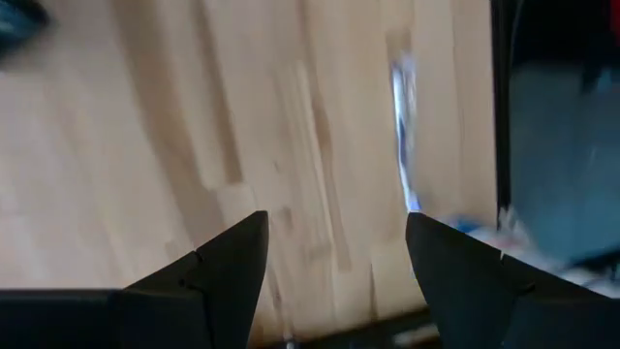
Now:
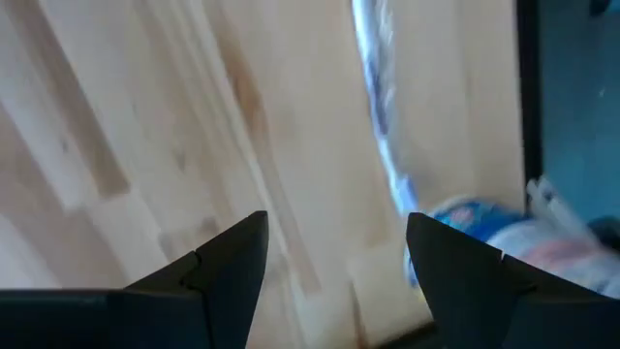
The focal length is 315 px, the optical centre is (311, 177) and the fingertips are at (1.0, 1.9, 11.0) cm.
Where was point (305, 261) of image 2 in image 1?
[343, 245]
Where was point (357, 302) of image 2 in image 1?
[374, 282]
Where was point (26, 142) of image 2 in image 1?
[192, 142]
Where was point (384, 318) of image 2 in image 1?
[392, 296]
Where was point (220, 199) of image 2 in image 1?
[296, 195]
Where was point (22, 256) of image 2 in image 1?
[172, 215]
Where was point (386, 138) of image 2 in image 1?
[405, 169]
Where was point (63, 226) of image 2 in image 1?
[200, 199]
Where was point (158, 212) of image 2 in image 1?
[257, 198]
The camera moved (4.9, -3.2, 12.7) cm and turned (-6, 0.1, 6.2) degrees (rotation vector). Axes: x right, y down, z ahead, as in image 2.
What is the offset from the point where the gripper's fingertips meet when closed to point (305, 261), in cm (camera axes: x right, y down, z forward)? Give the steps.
Match in image 1: (343, 245)
Lens distortion: small
With the camera's turn undone = (343, 245) rotated by (6, -0.1, -6.2) degrees = (347, 207)
Parallax in y = 207 - 261 = -54 px
Pixels from centre = 207 - 177 = 30 px
Depth = (focal length * move down - pixels from centre * move ahead) / parallax = (315 * (-3.2) - 30 * 12.7) / (-54) = (-1008 - 381) / (-54) = -1389 / (-54) = 25.7 cm
Right of the camera = (x - centre x) * depth / focal length = (305 - 311) * 25.7 / 315 = -0.5 cm
Down from the camera = (y - centre y) * depth / focal length = (261 - 177) * 25.7 / 315 = 6.9 cm
From the fingertips = (right, down, depth) - fingertips = (-0.5, 6.9, 25.7) - (1.0, 1.9, 11.0) = (-1.5, 5.0, 14.7) cm
If I closed now, would that point be between the fingertips? no
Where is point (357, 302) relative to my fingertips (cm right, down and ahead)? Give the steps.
Match in image 1: (374, 282)
Lens distortion: small
With the camera's turn undone = (374, 282) rotated by (6, -0.1, -6.2) degrees = (381, 239)
Parallax in y = 239 - 302 = -63 px
Pixels from centre = 239 - 177 = 62 px
Depth = (focal length * move down - pixels from centre * move ahead) / parallax = (315 * (-3.2) - 62 * 12.7) / (-63) = (-1008 - 787.4) / (-63) = -1795.4 / (-63) = 28.5 cm
Right of the camera: about 4.2 cm
Down from the camera: about 11.5 cm
From the fingertips = (right, down, depth) - fingertips = (4.2, 11.5, 28.5) - (1.0, 1.9, 11.0) = (3.2, 9.6, 17.5) cm
If I closed now, would that point be between the fingertips? no
